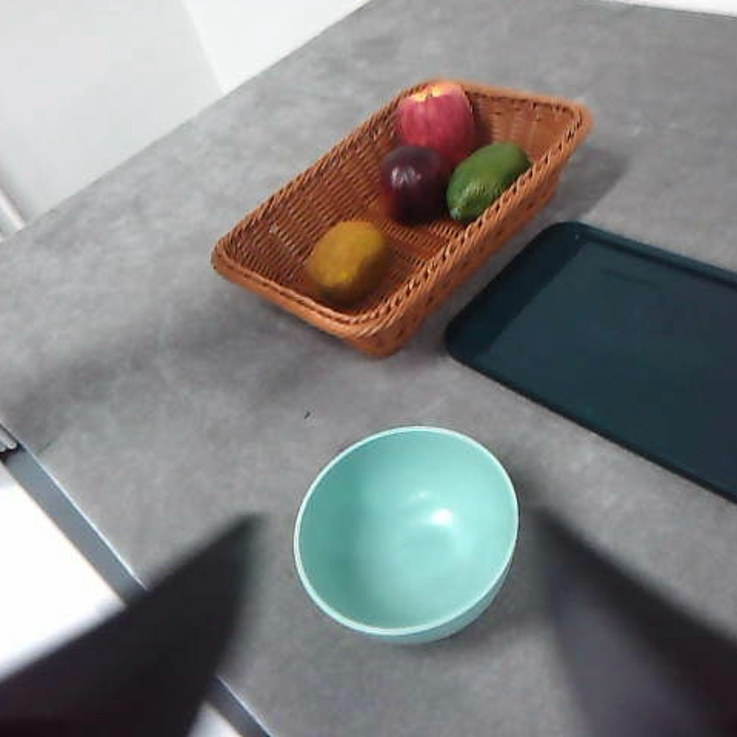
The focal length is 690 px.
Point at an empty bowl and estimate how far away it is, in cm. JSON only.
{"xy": [408, 530], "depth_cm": 41.3}
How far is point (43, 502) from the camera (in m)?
0.51
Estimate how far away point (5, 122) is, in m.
1.29
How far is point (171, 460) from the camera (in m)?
0.50
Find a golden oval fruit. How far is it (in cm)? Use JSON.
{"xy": [348, 262], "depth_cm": 51.4}
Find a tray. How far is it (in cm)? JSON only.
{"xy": [686, 370], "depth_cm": 44.5}
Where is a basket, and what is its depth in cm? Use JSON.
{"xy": [288, 230], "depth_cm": 59.7}
